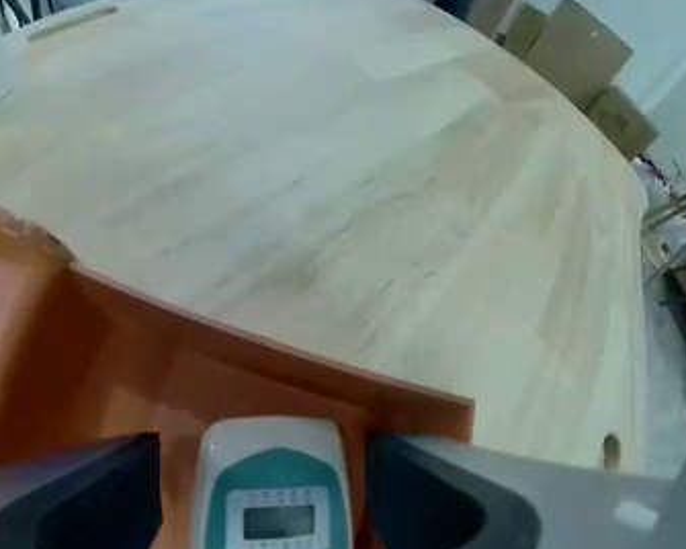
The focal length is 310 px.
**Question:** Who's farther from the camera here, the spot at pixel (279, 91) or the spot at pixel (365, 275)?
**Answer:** The more distant is the spot at pixel (279, 91).

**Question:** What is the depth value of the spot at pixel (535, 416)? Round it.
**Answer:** Depth: 0.17 m.

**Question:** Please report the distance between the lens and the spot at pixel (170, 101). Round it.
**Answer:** 0.19 m from the camera.

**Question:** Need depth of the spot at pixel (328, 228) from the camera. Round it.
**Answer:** 0.18 m from the camera.

